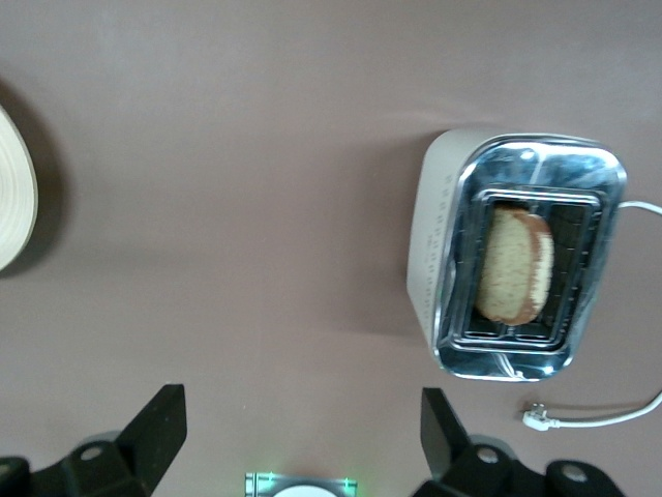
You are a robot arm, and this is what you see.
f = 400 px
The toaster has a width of 208 mm.
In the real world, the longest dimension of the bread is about 100 mm.
